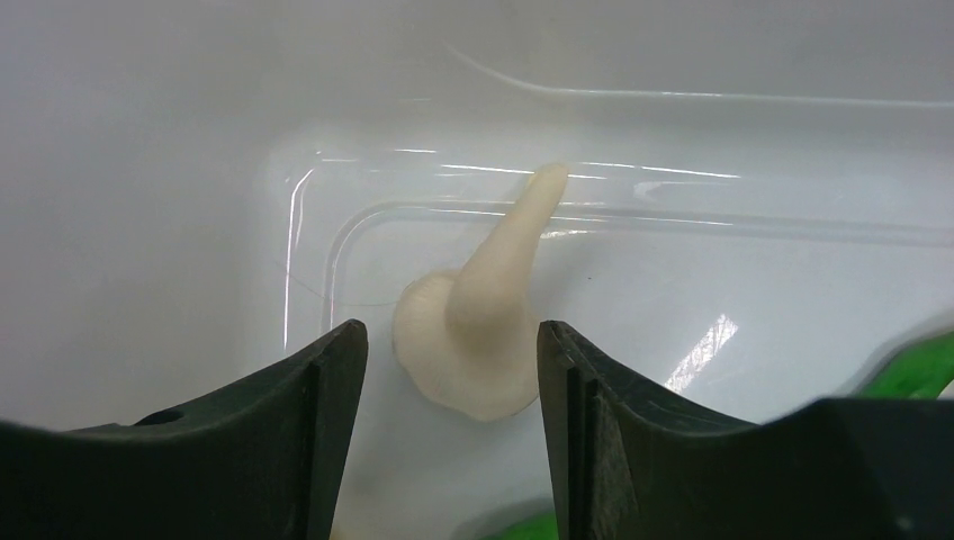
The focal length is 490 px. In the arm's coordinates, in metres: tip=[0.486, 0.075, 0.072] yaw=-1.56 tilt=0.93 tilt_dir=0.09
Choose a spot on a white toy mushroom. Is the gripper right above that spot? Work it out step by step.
White toy mushroom: pixel (465, 321)
Where the gripper would land: (461, 325)
Gap right in the image ≈ 0.001 m
Gap up in the image ≈ 0.002 m
Image right, in the arm's axes = (cos(yaw), sin(yaw)) = (cos(-1.56), sin(-1.56)) = (0.011, -1.000)
Image up, in the arm's axes = (-sin(yaw), cos(yaw)) = (1.000, 0.011)
Move = gap right × image right + gap up × image up = 0.001 × (0.011, -1.000) + 0.002 × (1.000, 0.011) = (0.002, -0.001) m
New position = tip + move = (0.486, 0.075) + (0.002, -0.001) = (0.488, 0.074) m
Length of the move = √(0.002² + (-0.001)²) = 0.002 m
Lined up (within 0.02 m)? 0.002 < 0.02, so yes
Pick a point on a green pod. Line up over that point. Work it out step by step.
Green pod: pixel (916, 376)
Where the gripper would land: (461, 325)
Gap right in the image ≈ 0.169 m
Gap up in the image ≈ -0.021 m
Image right, in the arm's axes = (cos(yaw), sin(yaw)) = (cos(-1.56), sin(-1.56)) = (0.011, -1.000)
Image up, in the arm's axes = (-sin(yaw), cos(yaw)) = (1.000, 0.011)
Move = gap right × image right + gap up × image up = 0.169 × (0.011, -1.000) + (-0.021) × (1.000, 0.011) = (-0.019, -0.169) m
New position = tip + move = (0.486, 0.075) + (-0.019, -0.169) = (0.467, -0.094) m
Length of the move = √((-0.019)² + (-0.169)²) = 0.170 m
Already lined up (within 0.02 m)? 0.170 ≥ 0.02, so no
